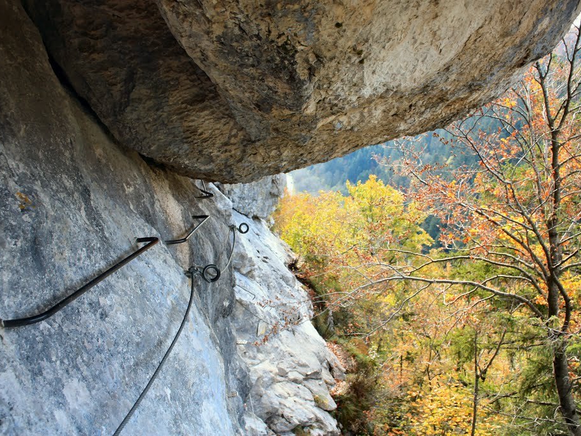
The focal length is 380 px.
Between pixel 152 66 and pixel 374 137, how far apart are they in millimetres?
2000

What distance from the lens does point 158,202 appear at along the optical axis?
137 inches

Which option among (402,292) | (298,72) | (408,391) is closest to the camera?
(298,72)

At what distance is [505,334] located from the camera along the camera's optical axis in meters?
7.02

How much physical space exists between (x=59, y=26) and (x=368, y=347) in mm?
12718

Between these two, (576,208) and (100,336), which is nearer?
(100,336)

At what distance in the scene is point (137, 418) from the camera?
2.19 metres

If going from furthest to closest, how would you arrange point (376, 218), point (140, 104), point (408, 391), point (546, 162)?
1. point (376, 218)
2. point (408, 391)
3. point (546, 162)
4. point (140, 104)

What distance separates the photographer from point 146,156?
355 centimetres

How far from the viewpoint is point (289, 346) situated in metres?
9.19

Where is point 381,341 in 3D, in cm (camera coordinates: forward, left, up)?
(1415, -337, -455)

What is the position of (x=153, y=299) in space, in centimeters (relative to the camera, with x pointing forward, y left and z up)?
(272, 97, -58)

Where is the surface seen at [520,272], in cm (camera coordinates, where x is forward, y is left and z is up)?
(803, -481, -113)

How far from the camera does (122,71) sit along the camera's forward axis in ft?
9.04

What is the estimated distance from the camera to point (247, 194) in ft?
47.3

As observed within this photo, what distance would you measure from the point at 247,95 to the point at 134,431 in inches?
80.8

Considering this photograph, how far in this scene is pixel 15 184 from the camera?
1.99 m

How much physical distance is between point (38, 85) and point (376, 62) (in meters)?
2.09

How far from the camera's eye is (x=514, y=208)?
702 cm

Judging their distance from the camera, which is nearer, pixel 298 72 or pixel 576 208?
pixel 298 72

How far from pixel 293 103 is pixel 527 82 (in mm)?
7387

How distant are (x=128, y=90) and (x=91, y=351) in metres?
1.82

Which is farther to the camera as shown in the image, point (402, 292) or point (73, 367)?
point (402, 292)
